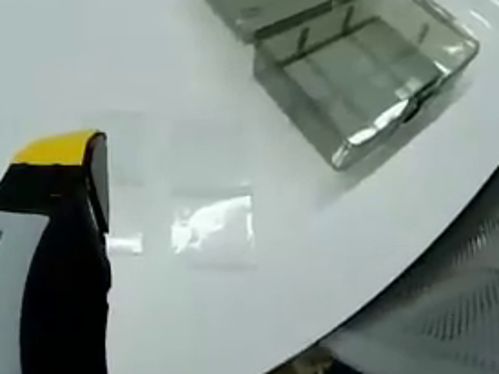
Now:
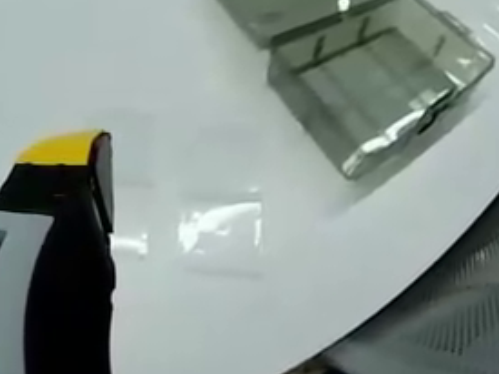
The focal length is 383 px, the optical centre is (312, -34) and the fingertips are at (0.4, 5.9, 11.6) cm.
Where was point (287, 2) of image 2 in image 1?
out of view
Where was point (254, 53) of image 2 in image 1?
[239, 48]
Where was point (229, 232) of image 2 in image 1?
[221, 228]
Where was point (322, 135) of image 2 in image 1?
[307, 126]
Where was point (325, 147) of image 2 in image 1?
[312, 139]
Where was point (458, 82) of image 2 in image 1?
[443, 69]
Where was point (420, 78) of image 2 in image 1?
[404, 66]
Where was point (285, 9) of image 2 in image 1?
[268, 3]
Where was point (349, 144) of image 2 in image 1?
[335, 135]
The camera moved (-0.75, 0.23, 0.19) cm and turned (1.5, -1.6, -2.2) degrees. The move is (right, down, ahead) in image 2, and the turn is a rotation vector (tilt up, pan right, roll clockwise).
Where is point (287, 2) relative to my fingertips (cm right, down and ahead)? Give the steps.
Same point in image 1: out of view, so can't triangulate
Estimated depth ≈ 34.1 cm
Right of the camera = (x - centre x) × depth / focal length = (287 - 312) × 34.1 / 383 = -2.2 cm
Down from the camera = (y - centre y) × depth / focal length = (2 - (-34)) × 34.1 / 383 = 3.2 cm
From the fingertips = (right, down, depth) - fingertips = (-2.2, 3.2, 34.1) - (0.4, 5.9, 11.6) = (-2.6, -2.7, 22.5) cm
Between the fingers? no
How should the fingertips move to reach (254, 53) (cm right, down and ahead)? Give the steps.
Same point in image 1: (239, 48)
Lens distortion: small
Without the rotation = (239, 48) rotated by (-1.5, 1.6, 2.2) degrees = (246, 55)
Parallax in x = 246 - 254 = -8 px, too small to triangulate
Estimated depth ≈ 31.9 cm
Right of the camera ≈ -4.9 cm
Down from the camera ≈ 7.4 cm
From the fingertips = (right, down, depth) - fingertips = (-4.9, 7.4, 31.9) - (0.4, 5.9, 11.6) = (-5.3, 1.5, 20.3) cm
Between the fingers? no
